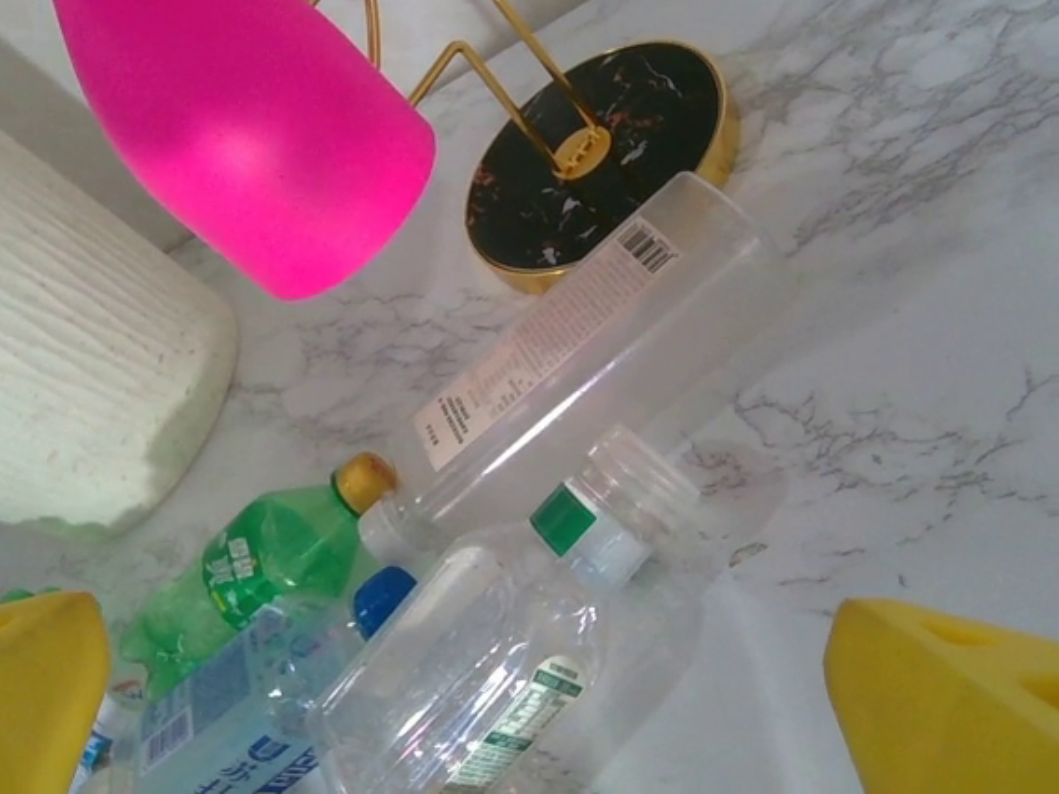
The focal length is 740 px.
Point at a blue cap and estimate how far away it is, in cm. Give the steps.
Pixel: (377, 599)
Endpoints: (356, 623), (401, 569)
Apparent size = √((401 - 356)² + (623 - 569)²) = 70 px
Real size ≈ 2.8 cm
Distance = focal length × real size / apparent size = 740 × 2.8 / 70 = 29.6 cm
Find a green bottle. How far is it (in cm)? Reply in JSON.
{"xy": [289, 543], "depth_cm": 33.7}
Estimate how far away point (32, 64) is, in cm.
57.5
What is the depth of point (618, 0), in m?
0.47
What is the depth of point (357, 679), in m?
0.27
